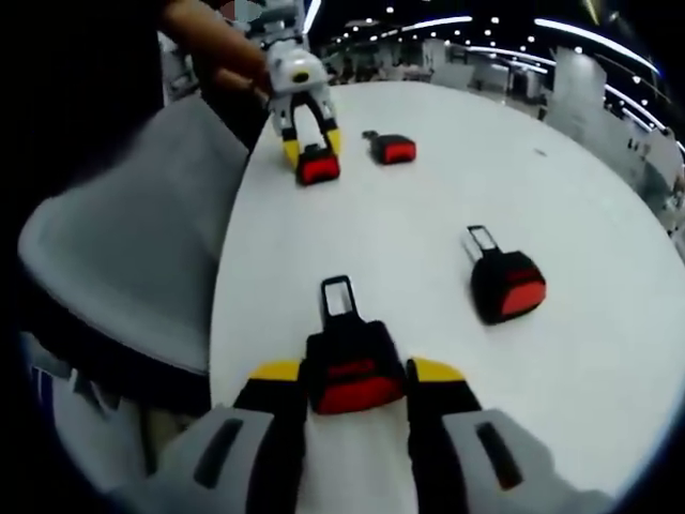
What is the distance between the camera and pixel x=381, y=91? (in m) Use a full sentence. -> Along the camera's viewing axis, pixel x=381, y=91 is 0.842 m out.
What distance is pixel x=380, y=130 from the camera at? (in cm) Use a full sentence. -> Relative to the camera, pixel x=380, y=130 sits at a depth of 39.7 cm.
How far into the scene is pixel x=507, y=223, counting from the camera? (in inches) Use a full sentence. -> Seen from the camera, pixel x=507, y=223 lies at a depth of 7.7 in.
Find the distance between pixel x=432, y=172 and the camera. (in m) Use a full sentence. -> The estimated depth of pixel x=432, y=172 from the camera is 0.265 m.
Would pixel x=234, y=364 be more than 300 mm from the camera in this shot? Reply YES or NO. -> NO
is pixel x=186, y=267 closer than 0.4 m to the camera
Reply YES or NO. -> YES
